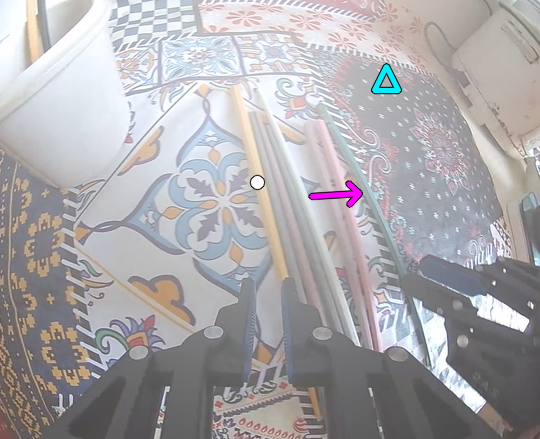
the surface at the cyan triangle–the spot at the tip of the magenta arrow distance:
17 centimetres.
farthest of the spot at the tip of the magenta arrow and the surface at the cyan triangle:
The surface at the cyan triangle.
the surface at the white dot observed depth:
15 centimetres.
